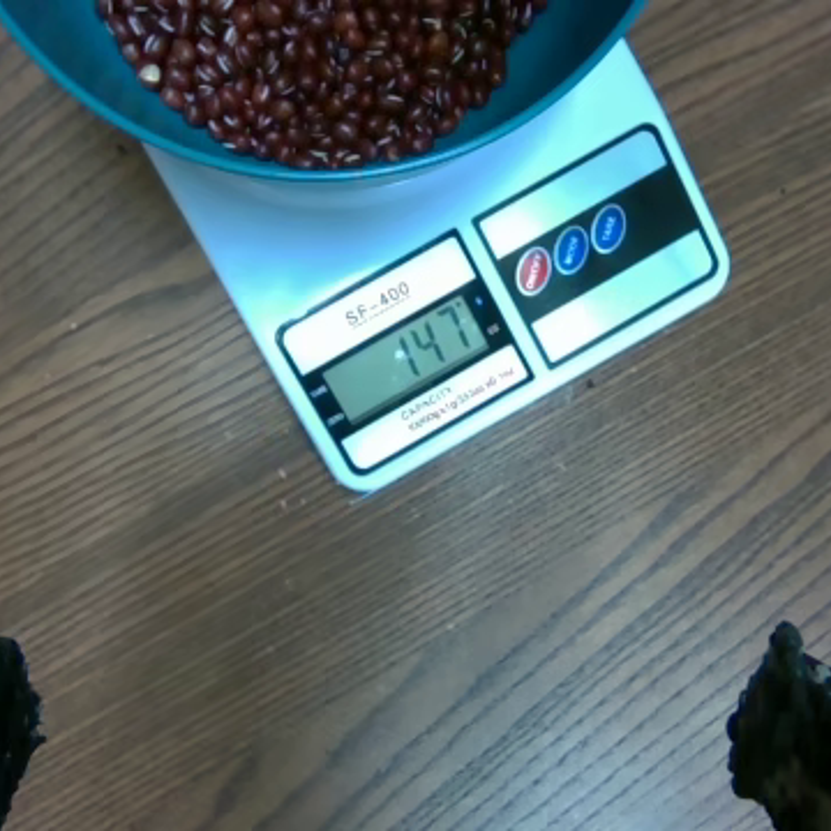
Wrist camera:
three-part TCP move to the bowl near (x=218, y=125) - 5 centimetres to the left, then 5 centimetres up, then 15 centimetres forward
